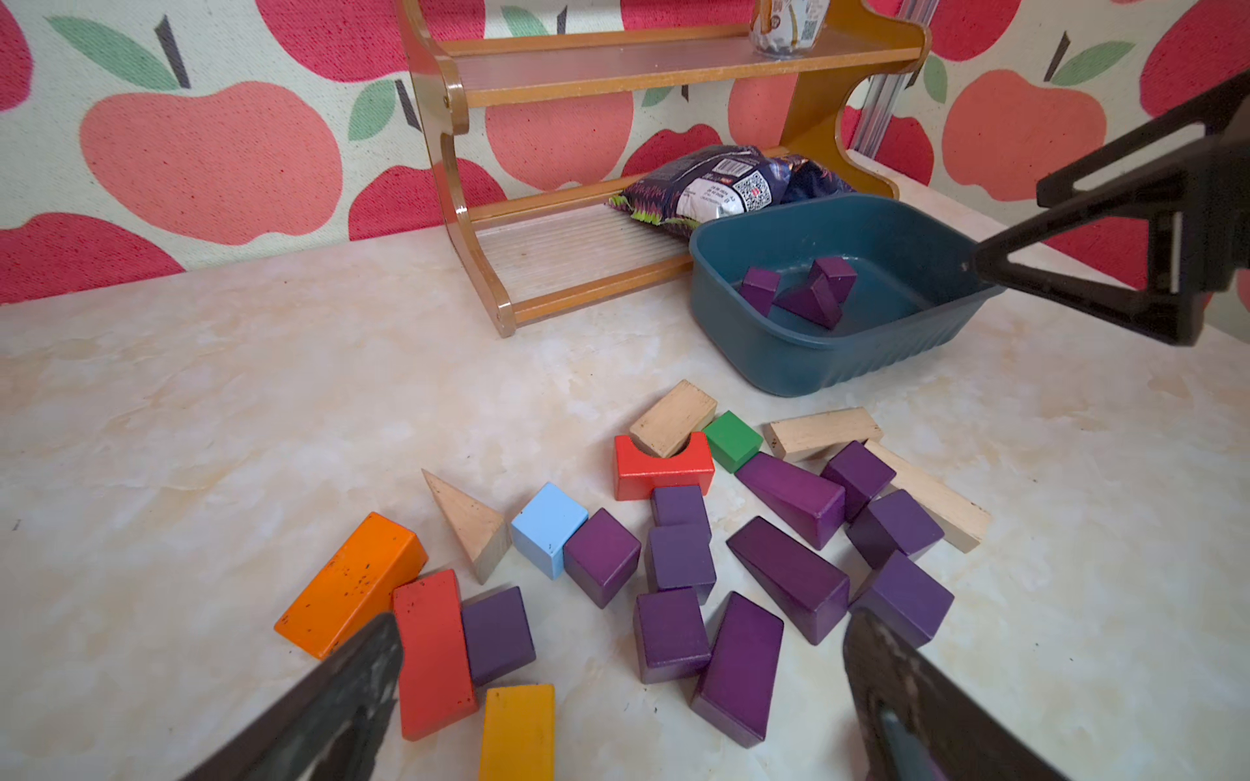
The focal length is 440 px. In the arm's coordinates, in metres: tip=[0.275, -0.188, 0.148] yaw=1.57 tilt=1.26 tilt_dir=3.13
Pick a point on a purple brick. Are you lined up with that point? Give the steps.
Purple brick: at (731, 701)
Spot straight below the gripper: (602, 742)
Gap right in the picture ≈ 0.054 m
Gap up in the picture ≈ 0.010 m
Picture right, in the arm's axes = (cos(yaw), sin(yaw)) = (cos(1.57), sin(1.57)) = (0.001, 1.000)
Picture up, in the arm's axes = (-sin(yaw), cos(yaw)) = (-1.000, 0.001)
Move = gap right × picture right + gap up × picture up = 0.054 × (0.001, 1.000) + 0.010 × (-1.000, 0.001) = (-0.010, 0.054) m
Goal = tip + move = (0.275, -0.188) + (-0.010, 0.054) = (0.265, -0.134) m
Distance to move = √((-0.010)² + 0.054²) = 0.055 m
Lined up (within 0.02 m)? 0.055 ≥ 0.02, so no
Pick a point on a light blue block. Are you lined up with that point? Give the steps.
Light blue block: at (553, 516)
Spot straight below the gripper: (602, 742)
Gap right in the picture ≈ -0.029 m
Gap up in the picture ≈ 0.085 m
Picture right, in the arm's axes = (cos(yaw), sin(yaw)) = (cos(1.57), sin(1.57)) = (0.001, 1.000)
Picture up, in the arm's axes = (-sin(yaw), cos(yaw)) = (-1.000, 0.001)
Move = gap right × picture right + gap up × picture up = -0.029 × (0.001, 1.000) + 0.085 × (-1.000, 0.001) = (-0.085, -0.029) m
Goal = tip + move = (0.275, -0.188) + (-0.085, -0.029) = (0.190, -0.217) m
Distance to move = √((-0.085)² + (-0.029)²) = 0.090 m
Lined up (within 0.02 m)? 0.090 ≥ 0.02, so no
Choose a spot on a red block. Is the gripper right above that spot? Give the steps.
Red block: at (644, 473)
Spot straight below the gripper: (602, 742)
Gap right in the picture ≈ 0.021 m
Gap up in the picture ≈ 0.114 m
Picture right, in the arm's axes = (cos(yaw), sin(yaw)) = (cos(1.57), sin(1.57)) = (0.001, 1.000)
Picture up, in the arm's axes = (-sin(yaw), cos(yaw)) = (-1.000, 0.001)
Move = gap right × picture right + gap up × picture up = 0.021 × (0.001, 1.000) + 0.114 × (-1.000, 0.001) = (-0.114, 0.021) m
Goal = tip + move = (0.275, -0.188) + (-0.114, 0.021) = (0.161, -0.167) m
Distance to move = √((-0.114)² + 0.021²) = 0.116 m
Lined up (within 0.02 m)? 0.116 ≥ 0.02, so no
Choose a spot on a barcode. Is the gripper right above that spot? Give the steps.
Barcode: at (731, 166)
Spot straight below the gripper: (602, 742)
Gap right in the picture ≈ 0.114 m
Gap up in the picture ≈ 0.408 m
Picture right, in the arm's axes = (cos(yaw), sin(yaw)) = (cos(1.57), sin(1.57)) = (0.001, 1.000)
Picture up, in the arm's axes = (-sin(yaw), cos(yaw)) = (-1.000, 0.001)
Move = gap right × picture right + gap up × picture up = 0.114 × (0.001, 1.000) + 0.408 × (-1.000, 0.001) = (-0.408, 0.114) m
Goal = tip + move = (0.275, -0.188) + (-0.408, 0.114) = (-0.133, -0.074) m
Distance to move = √((-0.408)² + 0.114²) = 0.424 m
Lined up (within 0.02 m)? 0.424 ≥ 0.02, so no
